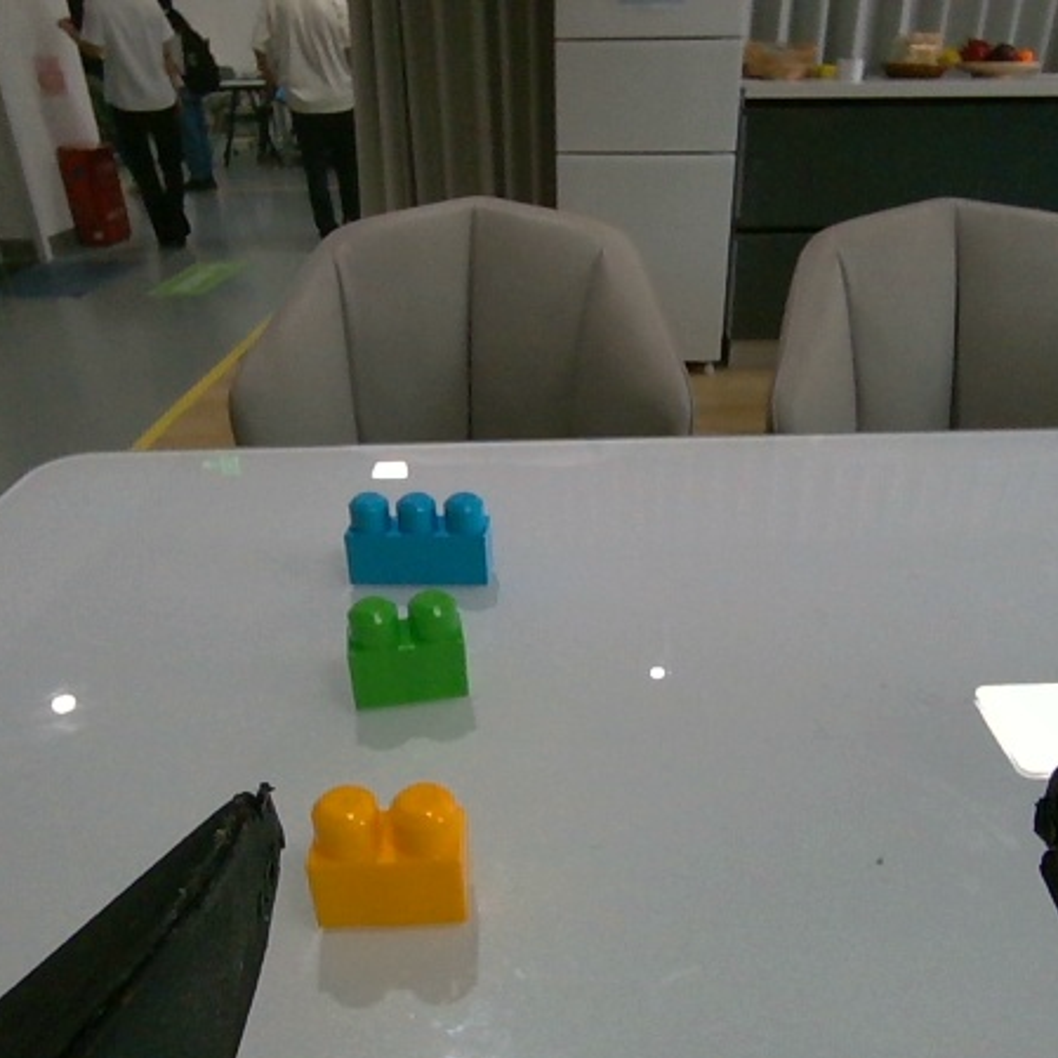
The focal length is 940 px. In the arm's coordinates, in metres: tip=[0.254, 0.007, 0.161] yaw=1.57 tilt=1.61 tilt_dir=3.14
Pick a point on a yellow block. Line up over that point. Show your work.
Yellow block: pixel (387, 856)
Spot straight below the gripper: below the picture
Gap right in the picture ≈ -0.065 m
Gap up in the picture ≈ 0.203 m
Picture right, in the arm's axes = (cos(yaw), sin(yaw)) = (cos(1.57), sin(1.57)) = (0.001, 1.000)
Picture up, in the arm's axes = (-sin(yaw), cos(yaw)) = (-1.000, 0.001)
Move = gap right * picture right + gap up * picture up = -0.065 * (0.001, 1.000) + 0.203 * (-1.000, 0.001) = (-0.203, -0.065) m
Target = tip + move = (0.254, 0.007) + (-0.203, -0.065) = (0.051, -0.058) m
Distance to move = sqrt((-0.203)^2 + (-0.065)^2) = 0.213 m
Lined up to begin with (within 0.02 m)? 0.213 >= 0.02, so no
